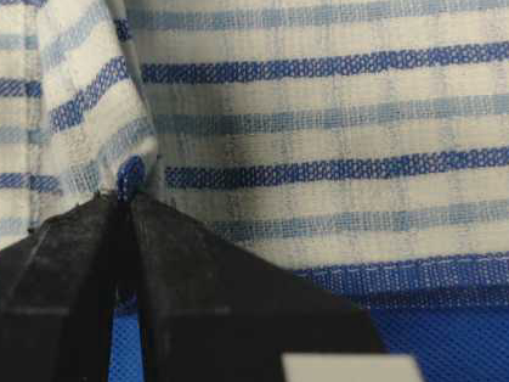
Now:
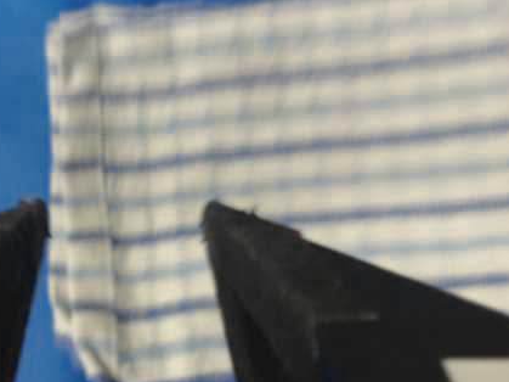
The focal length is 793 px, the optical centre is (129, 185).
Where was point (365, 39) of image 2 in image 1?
out of view
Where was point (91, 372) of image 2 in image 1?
hidden
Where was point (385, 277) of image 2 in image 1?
on the gripper
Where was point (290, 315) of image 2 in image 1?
on the gripper
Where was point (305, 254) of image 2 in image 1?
on the gripper
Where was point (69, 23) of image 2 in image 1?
out of view
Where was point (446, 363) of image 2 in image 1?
on the gripper
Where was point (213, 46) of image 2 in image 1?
out of view
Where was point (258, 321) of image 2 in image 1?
on the gripper
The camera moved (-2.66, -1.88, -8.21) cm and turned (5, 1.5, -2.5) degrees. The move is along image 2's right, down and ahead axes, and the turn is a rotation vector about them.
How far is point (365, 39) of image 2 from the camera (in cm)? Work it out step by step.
In image 1: out of view, so can't triangulate
Estimated depth ≈ 30.2 cm
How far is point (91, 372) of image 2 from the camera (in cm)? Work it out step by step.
In image 1: hidden, so can't triangulate
Estimated depth ≈ 28.7 cm
